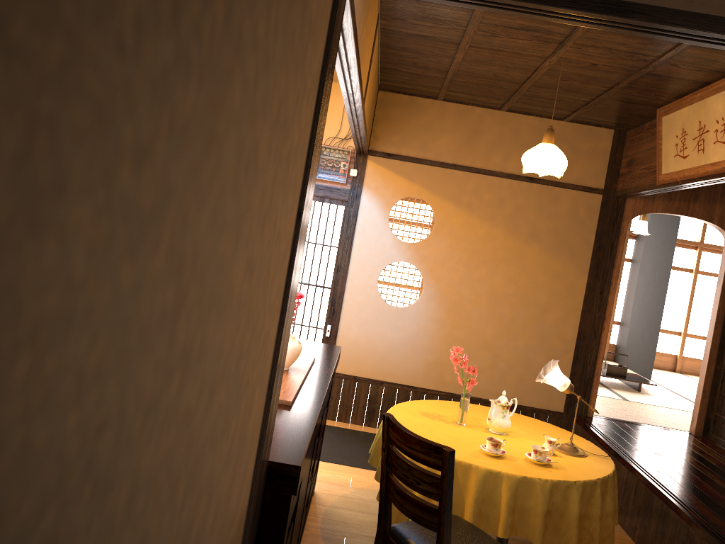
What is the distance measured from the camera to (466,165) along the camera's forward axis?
5669mm

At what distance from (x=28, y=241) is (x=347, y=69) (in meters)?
2.57

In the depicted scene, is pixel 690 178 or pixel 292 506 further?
pixel 690 178

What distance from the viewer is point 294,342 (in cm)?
309

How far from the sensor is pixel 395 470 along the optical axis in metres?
2.67

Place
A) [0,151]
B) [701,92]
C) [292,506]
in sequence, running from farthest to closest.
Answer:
1. [701,92]
2. [292,506]
3. [0,151]

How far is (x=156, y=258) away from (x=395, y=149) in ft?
16.8

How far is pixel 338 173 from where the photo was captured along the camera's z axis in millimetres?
5684

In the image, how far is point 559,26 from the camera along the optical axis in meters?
3.50

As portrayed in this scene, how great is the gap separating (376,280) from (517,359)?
1465 mm

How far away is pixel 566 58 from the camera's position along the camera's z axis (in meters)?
4.00

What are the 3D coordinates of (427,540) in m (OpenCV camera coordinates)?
(0.28, 1.22, 2.68)

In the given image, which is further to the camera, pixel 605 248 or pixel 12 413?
pixel 605 248

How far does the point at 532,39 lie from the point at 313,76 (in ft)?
8.52

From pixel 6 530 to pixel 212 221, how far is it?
489 millimetres

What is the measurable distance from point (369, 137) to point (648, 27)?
3.90 metres

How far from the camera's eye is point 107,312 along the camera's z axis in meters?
0.57

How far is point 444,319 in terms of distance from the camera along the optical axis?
18.7 ft

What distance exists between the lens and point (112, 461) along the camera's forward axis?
649 millimetres

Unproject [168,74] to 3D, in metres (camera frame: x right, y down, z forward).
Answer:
(-0.19, -0.18, 0.62)

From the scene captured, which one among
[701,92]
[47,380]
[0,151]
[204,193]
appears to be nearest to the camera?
[0,151]

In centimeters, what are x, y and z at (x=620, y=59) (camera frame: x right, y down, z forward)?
(159, -119, 386)

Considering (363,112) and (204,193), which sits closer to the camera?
(204,193)
